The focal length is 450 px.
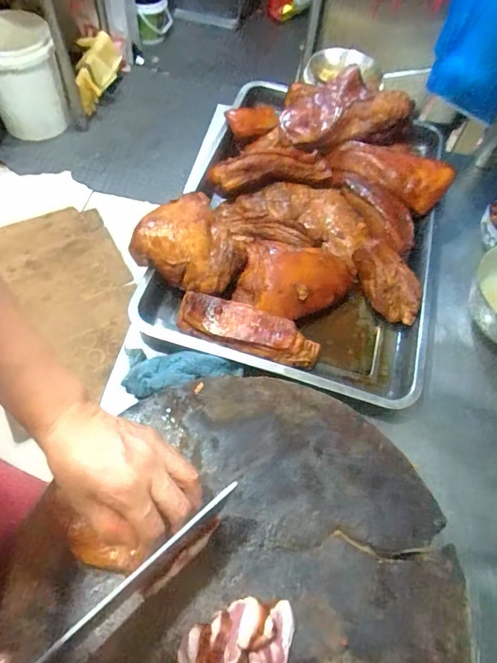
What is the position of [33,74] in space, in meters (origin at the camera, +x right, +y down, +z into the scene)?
(-0.826, -0.987, 1.737)

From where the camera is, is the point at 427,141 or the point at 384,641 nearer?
the point at 384,641

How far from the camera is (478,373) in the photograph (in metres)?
0.627

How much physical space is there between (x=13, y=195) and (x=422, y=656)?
6.452ft

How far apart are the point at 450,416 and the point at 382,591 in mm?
257

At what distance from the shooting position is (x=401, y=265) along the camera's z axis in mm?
657

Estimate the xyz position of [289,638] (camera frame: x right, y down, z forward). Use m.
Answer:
(0.036, 0.270, 0.398)

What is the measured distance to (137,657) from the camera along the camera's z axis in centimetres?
38.7

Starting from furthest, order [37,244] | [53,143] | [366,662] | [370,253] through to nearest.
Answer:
1. [53,143]
2. [37,244]
3. [370,253]
4. [366,662]

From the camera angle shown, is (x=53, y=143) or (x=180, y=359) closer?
(x=180, y=359)

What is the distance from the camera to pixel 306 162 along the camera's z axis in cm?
74.2

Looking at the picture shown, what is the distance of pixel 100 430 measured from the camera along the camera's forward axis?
39.1 cm

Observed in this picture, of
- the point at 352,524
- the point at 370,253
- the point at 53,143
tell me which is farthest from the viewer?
the point at 53,143

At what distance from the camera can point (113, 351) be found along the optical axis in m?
1.485

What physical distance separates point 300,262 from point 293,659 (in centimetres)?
45.0

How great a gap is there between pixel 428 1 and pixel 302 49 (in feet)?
2.101

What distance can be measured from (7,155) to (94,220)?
0.466 metres

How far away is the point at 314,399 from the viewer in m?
0.509

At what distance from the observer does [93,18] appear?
6.337 ft

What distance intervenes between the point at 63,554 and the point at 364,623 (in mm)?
284

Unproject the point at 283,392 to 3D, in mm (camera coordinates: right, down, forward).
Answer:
(40, 69, 515)

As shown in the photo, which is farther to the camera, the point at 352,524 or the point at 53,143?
the point at 53,143

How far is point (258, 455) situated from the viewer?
0.483 metres
